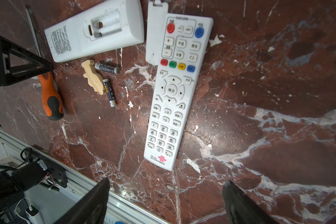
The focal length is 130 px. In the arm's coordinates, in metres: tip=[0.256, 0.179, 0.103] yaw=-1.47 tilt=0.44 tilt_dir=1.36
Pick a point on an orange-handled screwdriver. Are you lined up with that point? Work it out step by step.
Orange-handled screwdriver: pixel (50, 95)
Where the gripper would land: (190, 129)
Offset right in the picture ~ -0.281 m
Offset up in the picture ~ 0.028 m
Picture right, in the arm's axes = (cos(yaw), sin(yaw)) = (cos(-1.47), sin(-1.47)) = (0.101, -0.995)
Picture up, in the arm's axes = (-sin(yaw), cos(yaw)) = (0.995, 0.101)
Move = offset right * picture right + offset up * picture up = -0.281 * (0.101, -0.995) + 0.028 * (0.995, 0.101) = (-0.001, 0.282) m
Target = tip + move = (0.256, 0.179) + (-0.001, 0.282) = (0.255, 0.461) m
Distance to move = sqrt((-0.001)**2 + 0.282**2) = 0.282 m
Lined up (within 0.02 m)? 0.282 >= 0.02, so no
